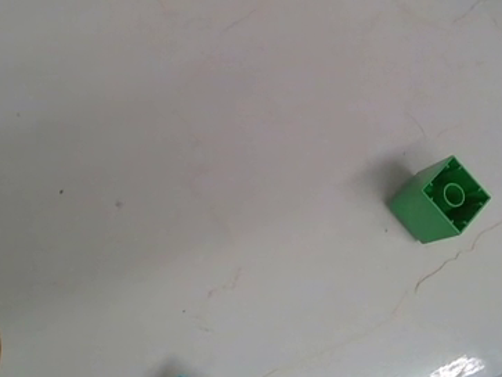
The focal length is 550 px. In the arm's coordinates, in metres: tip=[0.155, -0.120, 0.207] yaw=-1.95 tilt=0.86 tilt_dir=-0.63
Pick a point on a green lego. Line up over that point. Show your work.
Green lego: at (440, 198)
Where the gripper would land: (158, 331)
Gap right in the image ≈ 0.142 m
Gap up in the image ≈ 0.066 m
Image right, in the arm's axes = (cos(yaw), sin(yaw)) = (cos(-1.95), sin(-1.95)) = (-0.370, -0.929)
Image up, in the arm's axes = (-sin(yaw), cos(yaw)) = (0.929, -0.370)
Move = gap right × image right + gap up × image up = 0.142 × (-0.370, -0.929) + 0.066 × (0.929, -0.370) = (0.009, -0.156) m
Target = tip + move = (0.155, -0.120) + (0.009, -0.156) = (0.164, -0.276) m
Distance to move = √(0.009² + (-0.156)²) = 0.156 m
Already lined up (within 0.02 m)? 0.156 ≥ 0.02, so no
